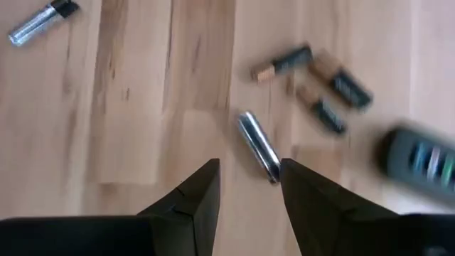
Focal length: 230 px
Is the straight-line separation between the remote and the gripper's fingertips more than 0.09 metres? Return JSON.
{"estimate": true}
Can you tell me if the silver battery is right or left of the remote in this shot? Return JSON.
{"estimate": "left"}
